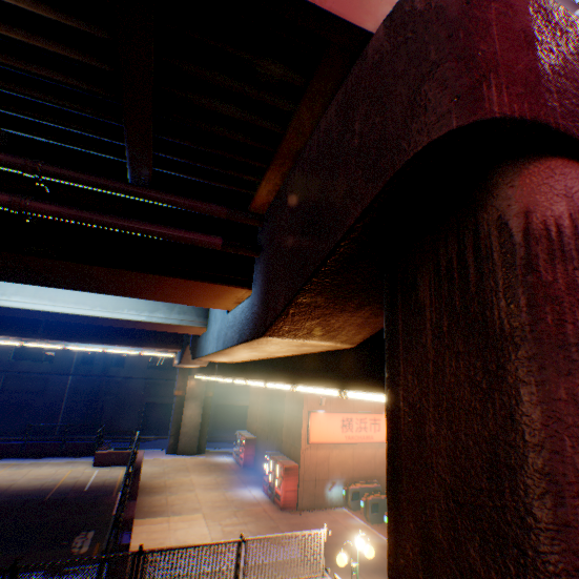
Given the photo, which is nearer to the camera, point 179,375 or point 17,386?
point 179,375

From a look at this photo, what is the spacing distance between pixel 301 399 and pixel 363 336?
51.2ft

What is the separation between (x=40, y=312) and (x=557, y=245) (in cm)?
1134

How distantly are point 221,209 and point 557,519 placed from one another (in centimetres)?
492

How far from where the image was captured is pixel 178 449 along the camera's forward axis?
28.3 meters

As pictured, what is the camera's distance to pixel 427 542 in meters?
2.15

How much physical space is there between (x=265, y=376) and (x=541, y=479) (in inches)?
306

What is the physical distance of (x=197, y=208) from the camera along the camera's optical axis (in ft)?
16.8

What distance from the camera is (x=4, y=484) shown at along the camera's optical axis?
19.6m

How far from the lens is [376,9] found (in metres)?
2.84

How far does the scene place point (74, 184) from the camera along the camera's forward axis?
468 centimetres

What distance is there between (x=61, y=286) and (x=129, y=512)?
12.0 metres

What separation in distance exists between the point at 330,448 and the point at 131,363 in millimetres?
27793

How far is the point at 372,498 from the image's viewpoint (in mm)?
16561

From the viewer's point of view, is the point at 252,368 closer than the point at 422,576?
No

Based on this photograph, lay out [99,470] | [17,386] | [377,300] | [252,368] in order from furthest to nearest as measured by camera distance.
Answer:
[17,386]
[99,470]
[252,368]
[377,300]

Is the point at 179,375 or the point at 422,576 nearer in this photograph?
the point at 422,576

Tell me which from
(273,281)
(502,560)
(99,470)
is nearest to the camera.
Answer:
(502,560)

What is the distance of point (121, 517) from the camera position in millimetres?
10554

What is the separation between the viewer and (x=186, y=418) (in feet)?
95.0

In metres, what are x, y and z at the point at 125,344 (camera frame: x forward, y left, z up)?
(19.71, 9.22, -3.05)

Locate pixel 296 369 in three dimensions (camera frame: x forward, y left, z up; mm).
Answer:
(7033, -169, -1638)

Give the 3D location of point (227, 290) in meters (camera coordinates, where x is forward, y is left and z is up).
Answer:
(5.69, 1.02, -0.01)
